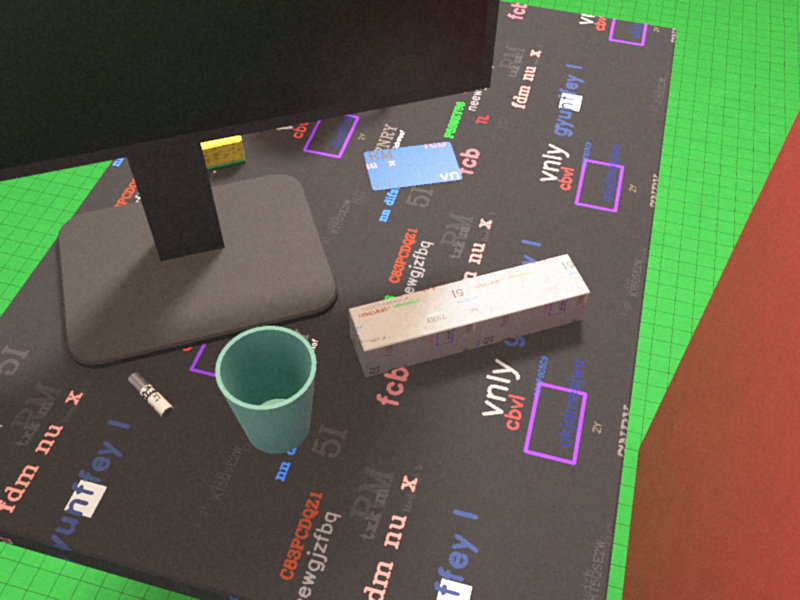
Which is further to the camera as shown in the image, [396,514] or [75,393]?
[75,393]

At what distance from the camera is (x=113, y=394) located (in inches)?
25.56

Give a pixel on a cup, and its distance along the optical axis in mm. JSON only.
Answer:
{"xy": [269, 380], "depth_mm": 627}

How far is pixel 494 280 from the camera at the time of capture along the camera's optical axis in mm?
675

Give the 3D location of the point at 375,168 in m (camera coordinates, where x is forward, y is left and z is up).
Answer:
(0.807, 0.023, 0.125)

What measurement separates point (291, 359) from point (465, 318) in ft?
0.454

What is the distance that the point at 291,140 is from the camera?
832mm

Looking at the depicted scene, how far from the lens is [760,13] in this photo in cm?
258.4

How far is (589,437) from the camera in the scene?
629 mm

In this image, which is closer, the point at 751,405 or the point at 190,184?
the point at 190,184

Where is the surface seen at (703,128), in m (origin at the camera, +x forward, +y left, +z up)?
(2.249, -0.806, 0.455)

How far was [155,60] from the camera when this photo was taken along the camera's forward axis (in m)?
0.563

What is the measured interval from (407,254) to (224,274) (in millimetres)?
158

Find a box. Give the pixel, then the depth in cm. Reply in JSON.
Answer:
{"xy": [467, 314], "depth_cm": 65.4}

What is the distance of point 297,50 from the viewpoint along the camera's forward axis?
59.0 cm

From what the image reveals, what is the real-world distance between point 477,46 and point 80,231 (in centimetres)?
37.7

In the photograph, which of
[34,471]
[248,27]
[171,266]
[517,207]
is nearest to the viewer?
[248,27]

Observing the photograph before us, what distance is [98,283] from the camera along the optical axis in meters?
0.704

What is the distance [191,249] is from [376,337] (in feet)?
0.631
